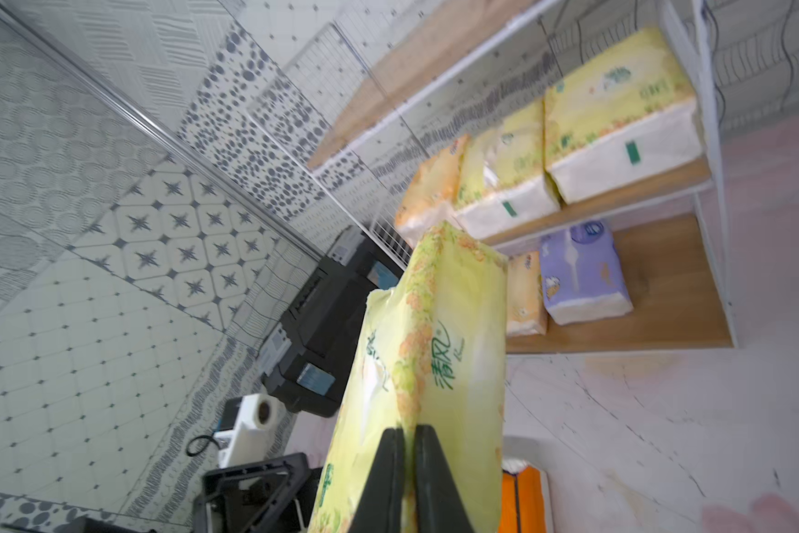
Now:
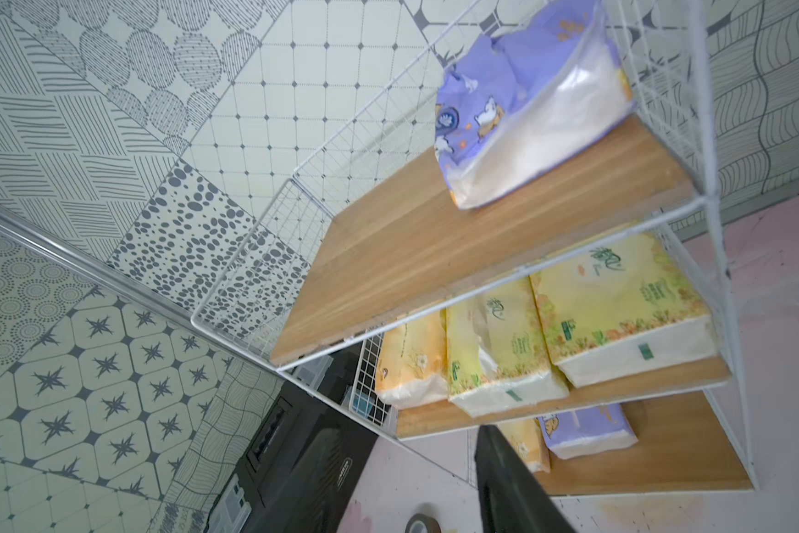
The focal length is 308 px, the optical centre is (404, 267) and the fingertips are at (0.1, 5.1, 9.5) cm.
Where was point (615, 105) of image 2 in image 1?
out of view
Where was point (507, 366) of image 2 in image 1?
[506, 180]
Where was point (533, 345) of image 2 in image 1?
[532, 160]
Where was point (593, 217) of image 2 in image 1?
out of view
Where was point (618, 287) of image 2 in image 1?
[619, 95]
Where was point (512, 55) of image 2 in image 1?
out of view
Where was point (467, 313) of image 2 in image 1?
[481, 149]
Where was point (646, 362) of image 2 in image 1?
[633, 169]
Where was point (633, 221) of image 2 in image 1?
out of view
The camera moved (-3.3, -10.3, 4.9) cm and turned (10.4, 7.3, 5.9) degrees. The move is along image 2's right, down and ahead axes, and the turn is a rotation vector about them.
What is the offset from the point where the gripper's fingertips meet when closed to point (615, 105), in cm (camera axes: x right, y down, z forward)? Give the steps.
Match in image 1: out of view, so can't triangulate
Estimated depth: about 14.4 cm
Right of the camera: about 9.9 cm
Down from the camera: about -7.0 cm
Offset = (right, down, depth) - fingertips = (9.9, -7.0, 14.4) - (0.1, 5.1, 9.5) = (9.8, -12.1, 4.9) cm
Between the fingers? no
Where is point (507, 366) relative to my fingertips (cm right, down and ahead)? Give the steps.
Match in image 1: (506, 180)
Lens distortion: small, but non-square pixels can throw off triangulation
Estimated depth: about 24.8 cm
Right of the camera: about 8.3 cm
Down from the camera: about 7.5 cm
Offset = (right, down, depth) - fingertips = (8.3, 7.5, 24.8) - (0.1, 5.1, 9.5) = (8.2, 2.4, 15.3) cm
Between the fingers? no
